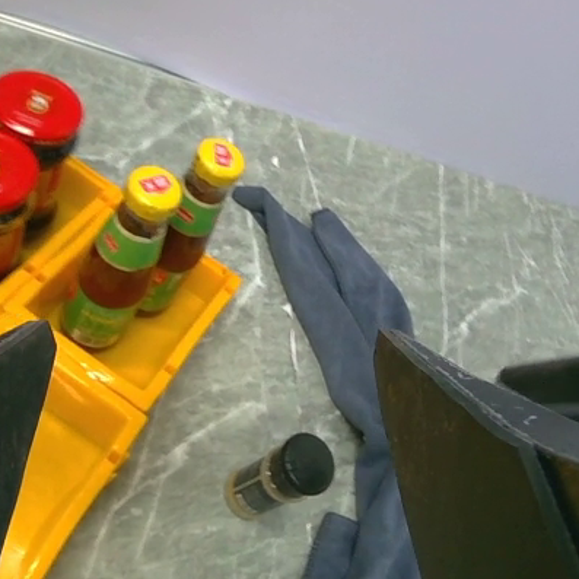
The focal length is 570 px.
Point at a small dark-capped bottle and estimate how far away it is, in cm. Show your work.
Pixel: (298, 470)
Edges: (264, 455), (293, 500)
Size in the image = √((293 - 264)² + (500 - 455)²) = 54 px
Real size ≈ 3.5 cm
Distance = focal length · real size / size in the image = 570 · 3.5 / 54 = 36.9 cm
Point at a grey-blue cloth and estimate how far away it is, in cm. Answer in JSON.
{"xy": [362, 572], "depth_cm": 44.0}
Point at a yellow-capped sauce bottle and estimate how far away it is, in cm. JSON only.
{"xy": [216, 168], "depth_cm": 35.7}
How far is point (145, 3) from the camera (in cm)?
62.3
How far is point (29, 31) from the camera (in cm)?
62.7
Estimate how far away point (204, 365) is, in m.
0.50
